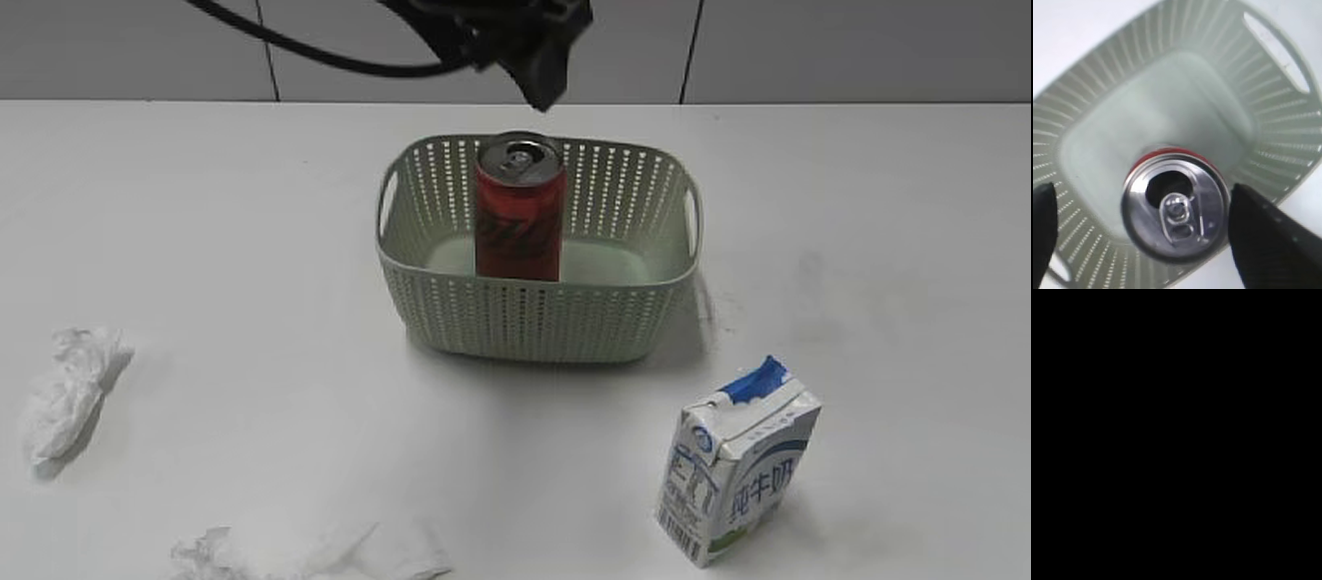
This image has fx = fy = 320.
Say how far the tool tip is from the basket seen at (1090, 140). Measure in mm. Approx. 182 mm
